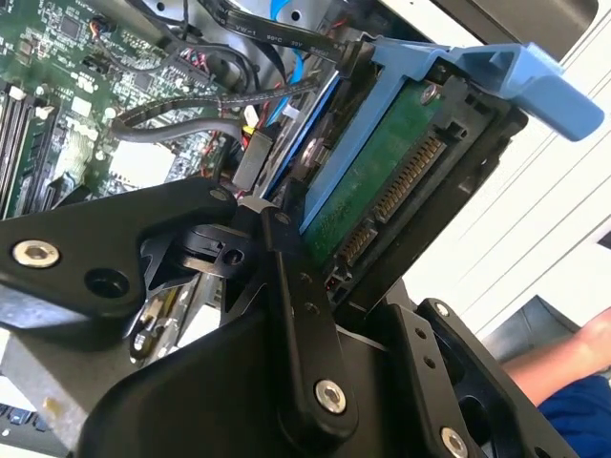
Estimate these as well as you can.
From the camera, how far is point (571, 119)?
I'd say 7.7 cm.
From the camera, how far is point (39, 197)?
I'd say 33.7 cm.
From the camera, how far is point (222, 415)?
I'd say 6.1 cm.
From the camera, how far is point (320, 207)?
I'd say 12.7 cm.
